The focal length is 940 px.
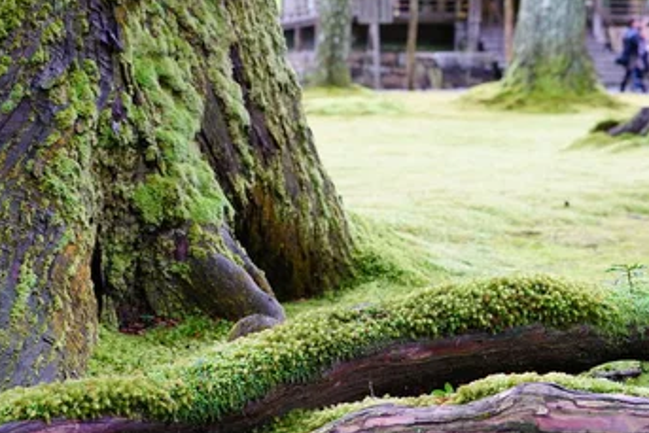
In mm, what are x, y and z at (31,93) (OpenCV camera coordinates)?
(-724, -305, 2347)

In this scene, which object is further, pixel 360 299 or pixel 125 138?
pixel 360 299

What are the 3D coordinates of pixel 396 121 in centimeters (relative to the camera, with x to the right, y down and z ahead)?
(113, -149, 1461)

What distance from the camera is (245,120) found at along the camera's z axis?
3069 millimetres

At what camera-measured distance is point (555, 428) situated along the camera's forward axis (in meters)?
1.67

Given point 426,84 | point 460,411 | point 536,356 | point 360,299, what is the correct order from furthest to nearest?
point 426,84, point 360,299, point 536,356, point 460,411

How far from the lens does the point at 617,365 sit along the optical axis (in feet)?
7.42

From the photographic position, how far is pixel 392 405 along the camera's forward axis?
1.84 meters

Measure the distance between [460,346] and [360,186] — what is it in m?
5.17

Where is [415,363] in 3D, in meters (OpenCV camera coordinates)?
(0.21, 0.33, 2.12)

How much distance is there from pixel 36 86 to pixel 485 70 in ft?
82.1

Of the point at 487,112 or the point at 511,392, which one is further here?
the point at 487,112

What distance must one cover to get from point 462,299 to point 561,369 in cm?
31

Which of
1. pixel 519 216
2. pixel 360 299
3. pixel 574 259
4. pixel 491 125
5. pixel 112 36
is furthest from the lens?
pixel 491 125

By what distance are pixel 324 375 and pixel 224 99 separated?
4.13 ft

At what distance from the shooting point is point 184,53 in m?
2.91

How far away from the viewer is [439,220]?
5.42 meters

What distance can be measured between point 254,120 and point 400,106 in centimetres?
1375

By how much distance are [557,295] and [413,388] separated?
1.40 feet

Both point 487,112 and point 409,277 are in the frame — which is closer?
point 409,277

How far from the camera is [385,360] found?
209cm

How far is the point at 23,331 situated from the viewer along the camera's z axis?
2.08 metres

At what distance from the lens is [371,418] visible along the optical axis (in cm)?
180
